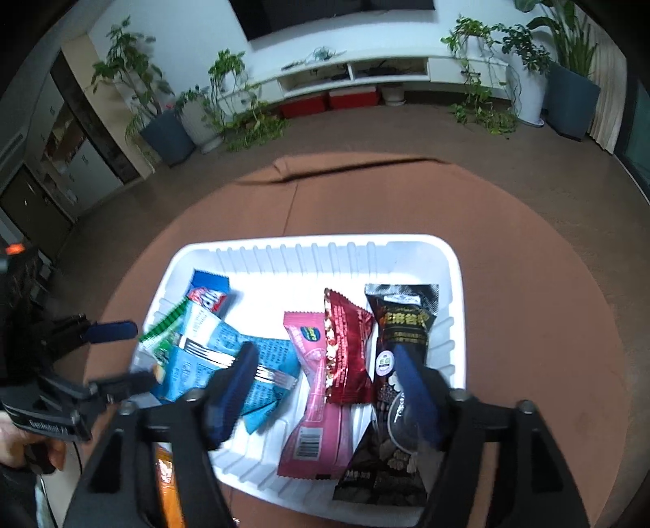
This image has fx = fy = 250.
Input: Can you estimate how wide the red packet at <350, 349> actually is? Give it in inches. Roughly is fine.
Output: 1
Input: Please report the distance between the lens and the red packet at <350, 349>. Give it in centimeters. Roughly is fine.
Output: 14
